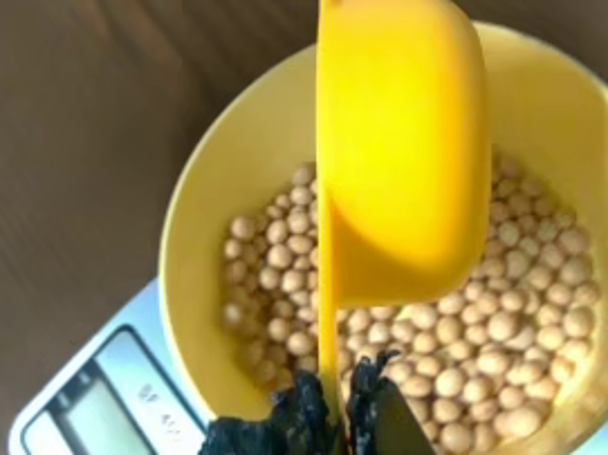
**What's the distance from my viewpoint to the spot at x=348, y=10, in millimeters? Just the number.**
125

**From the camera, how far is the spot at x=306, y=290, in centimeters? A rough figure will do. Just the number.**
21

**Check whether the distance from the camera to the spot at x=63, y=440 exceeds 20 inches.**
no

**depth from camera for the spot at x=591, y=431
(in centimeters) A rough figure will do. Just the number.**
14

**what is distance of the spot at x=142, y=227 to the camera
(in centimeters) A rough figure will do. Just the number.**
29

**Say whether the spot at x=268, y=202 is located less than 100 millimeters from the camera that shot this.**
no

